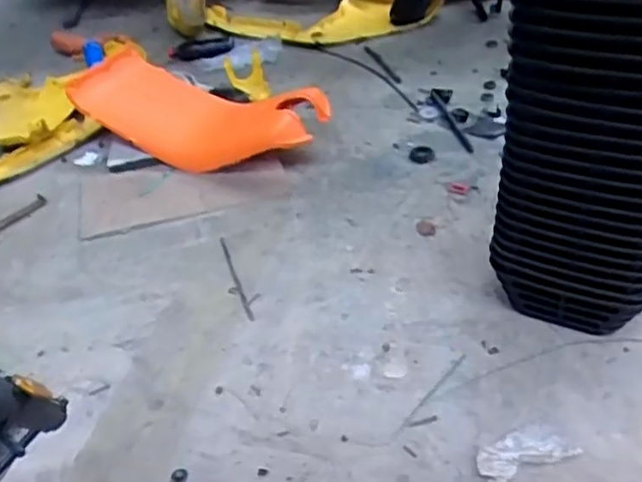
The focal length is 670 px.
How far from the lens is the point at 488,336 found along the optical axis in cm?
108.8

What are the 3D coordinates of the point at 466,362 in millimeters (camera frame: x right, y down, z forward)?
(236, 196, 1082)

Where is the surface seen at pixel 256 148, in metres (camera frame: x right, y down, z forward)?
(-0.133, -0.190, 1.380)

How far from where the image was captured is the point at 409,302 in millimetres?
1177

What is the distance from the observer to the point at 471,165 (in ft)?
4.497

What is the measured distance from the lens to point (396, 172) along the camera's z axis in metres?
1.399

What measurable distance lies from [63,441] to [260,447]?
0.994ft

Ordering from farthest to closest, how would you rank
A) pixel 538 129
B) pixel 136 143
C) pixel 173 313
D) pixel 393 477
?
pixel 136 143
pixel 173 313
pixel 393 477
pixel 538 129

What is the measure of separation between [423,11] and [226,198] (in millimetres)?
653

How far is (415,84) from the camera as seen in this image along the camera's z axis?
148.3cm

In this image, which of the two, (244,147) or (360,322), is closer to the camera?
(360,322)

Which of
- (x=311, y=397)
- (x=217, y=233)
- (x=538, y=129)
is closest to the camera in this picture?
(x=538, y=129)

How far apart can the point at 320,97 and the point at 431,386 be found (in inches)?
23.65

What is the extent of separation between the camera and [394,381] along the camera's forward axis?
1.073 m

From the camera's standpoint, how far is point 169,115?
140.8cm

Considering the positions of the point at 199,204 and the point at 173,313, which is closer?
the point at 173,313

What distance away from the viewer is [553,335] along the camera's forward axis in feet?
3.619

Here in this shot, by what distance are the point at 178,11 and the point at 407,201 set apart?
0.785 meters

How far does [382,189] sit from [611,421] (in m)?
0.619

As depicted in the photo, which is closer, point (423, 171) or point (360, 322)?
point (360, 322)

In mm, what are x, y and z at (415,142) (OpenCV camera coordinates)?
(200, -209, 1423)

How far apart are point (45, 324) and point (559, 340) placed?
89.0 centimetres

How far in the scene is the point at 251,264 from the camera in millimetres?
1262
